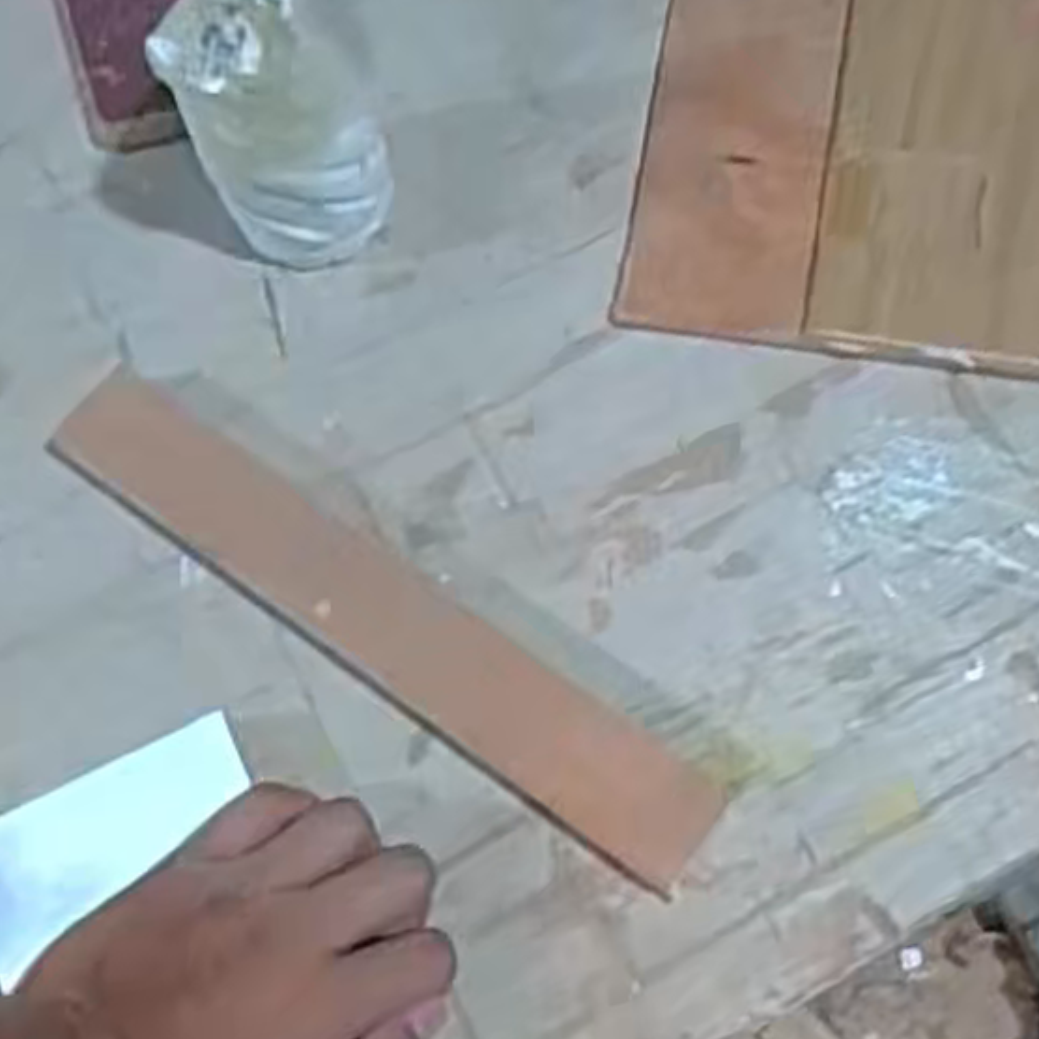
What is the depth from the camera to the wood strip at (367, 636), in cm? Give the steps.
Edge pixels: (77, 402), (699, 850)
Physical size across the view ≈ 27.5 cm
Size in the image = √((699 - 77)² + (850 - 402)²) = 767 px
Focal length ≈ 1380 px
Depth = focal length × physical size / size in the image = 1380 × 27.5 / 767 = 49.5 cm
